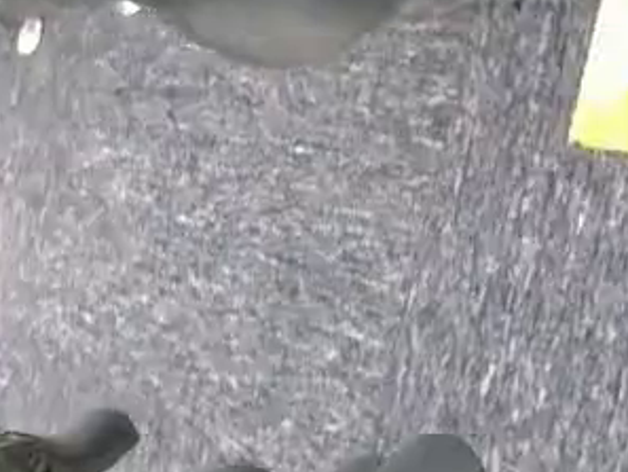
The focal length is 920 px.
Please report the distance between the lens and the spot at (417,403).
Looks like 70 centimeters.
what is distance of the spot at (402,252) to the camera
Around 72 centimeters.
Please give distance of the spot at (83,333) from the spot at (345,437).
My estimate is 34 centimeters.
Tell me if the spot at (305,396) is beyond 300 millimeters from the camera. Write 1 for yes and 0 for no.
1
